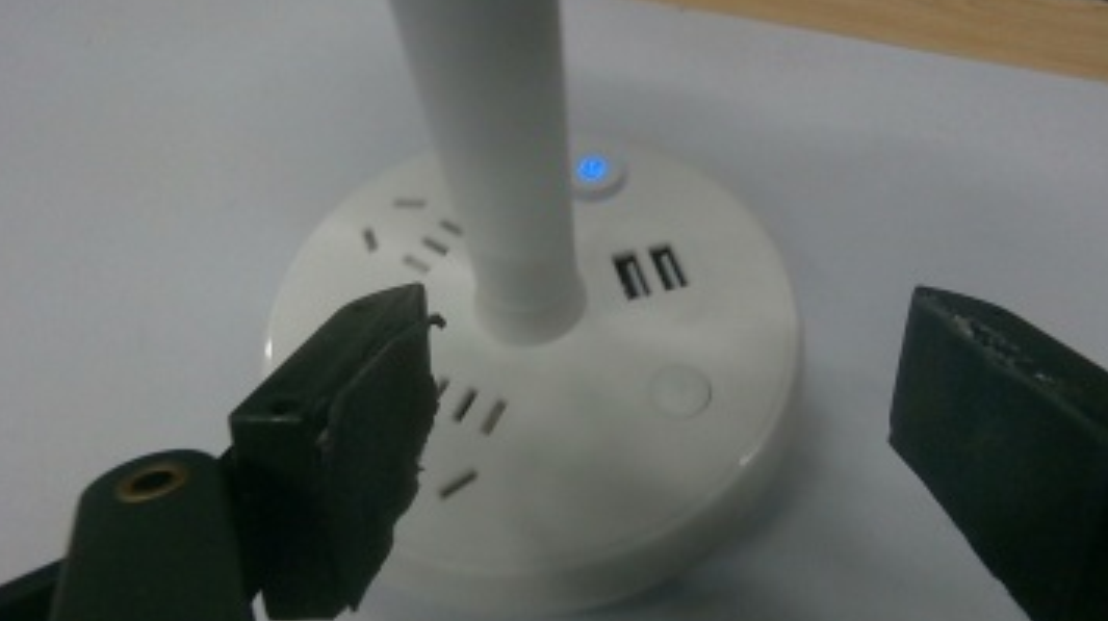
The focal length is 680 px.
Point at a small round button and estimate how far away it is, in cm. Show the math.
Pixel: (681, 385)
Edge pixels: (653, 391), (710, 391)
Apparent size = 710 − 653 = 57 px
Physical size ≈ 1.1 cm
Distance from the camera = focal length × physical size ÷ apparent size = 680 × 1.1 ÷ 57 = 13.1 cm
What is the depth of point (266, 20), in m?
0.265
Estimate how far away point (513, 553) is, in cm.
11.7
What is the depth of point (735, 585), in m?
0.142
